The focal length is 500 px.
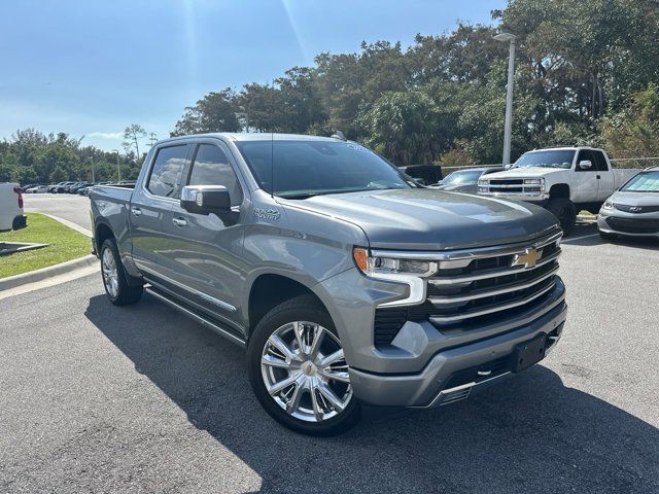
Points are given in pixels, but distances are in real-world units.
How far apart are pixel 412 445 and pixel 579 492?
892 mm

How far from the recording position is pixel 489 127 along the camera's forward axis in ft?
95.5

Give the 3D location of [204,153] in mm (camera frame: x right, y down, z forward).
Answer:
(-1045, -778, 4168)

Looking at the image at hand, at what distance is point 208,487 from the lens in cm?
263

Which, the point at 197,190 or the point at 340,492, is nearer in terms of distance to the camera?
the point at 340,492

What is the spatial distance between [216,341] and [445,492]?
2820mm

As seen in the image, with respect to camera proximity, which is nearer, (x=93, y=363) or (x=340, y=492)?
(x=340, y=492)

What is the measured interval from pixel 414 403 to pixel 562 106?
3172 centimetres

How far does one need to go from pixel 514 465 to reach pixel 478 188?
11.0m

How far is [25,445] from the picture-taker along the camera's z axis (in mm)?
3057

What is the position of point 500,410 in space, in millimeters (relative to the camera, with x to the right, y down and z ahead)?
(1154, 1098, 3357)

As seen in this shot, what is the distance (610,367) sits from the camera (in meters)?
4.01

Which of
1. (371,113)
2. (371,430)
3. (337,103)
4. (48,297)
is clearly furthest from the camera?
(337,103)

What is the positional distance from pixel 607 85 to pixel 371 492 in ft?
89.6

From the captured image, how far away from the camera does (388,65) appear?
155 ft

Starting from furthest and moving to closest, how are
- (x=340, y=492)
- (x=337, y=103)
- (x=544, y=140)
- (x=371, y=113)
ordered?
(x=337, y=103), (x=371, y=113), (x=544, y=140), (x=340, y=492)

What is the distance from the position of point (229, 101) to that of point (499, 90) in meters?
56.9

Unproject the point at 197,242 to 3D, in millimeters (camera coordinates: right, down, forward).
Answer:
(-1037, -36, 3910)

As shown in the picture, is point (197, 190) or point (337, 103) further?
point (337, 103)

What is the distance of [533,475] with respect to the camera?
2.66 metres

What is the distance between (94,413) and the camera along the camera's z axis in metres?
3.44

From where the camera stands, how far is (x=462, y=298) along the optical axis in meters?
2.59

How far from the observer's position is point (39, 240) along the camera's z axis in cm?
1198
